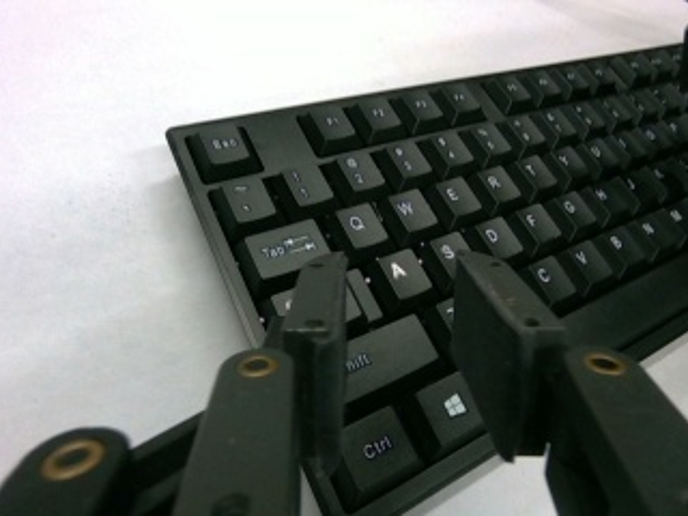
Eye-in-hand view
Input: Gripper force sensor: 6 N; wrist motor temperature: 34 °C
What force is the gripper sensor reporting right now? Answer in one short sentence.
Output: The gripper force sensor reads 6 N.
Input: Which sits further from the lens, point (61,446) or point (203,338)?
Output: Point (203,338) is deeper.
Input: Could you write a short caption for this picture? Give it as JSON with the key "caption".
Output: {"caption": "A robot gripper reaching over a black computer keyboard on a white surface"}
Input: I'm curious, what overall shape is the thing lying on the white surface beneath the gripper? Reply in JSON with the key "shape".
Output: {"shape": "rectangular"}
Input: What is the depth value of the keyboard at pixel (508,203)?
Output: The depth is 16.1 centimetres.
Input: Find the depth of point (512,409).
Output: About 7.4 centimetres from the camera.
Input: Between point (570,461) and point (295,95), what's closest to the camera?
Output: Should be point (570,461).
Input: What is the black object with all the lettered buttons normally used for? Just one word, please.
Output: Typing
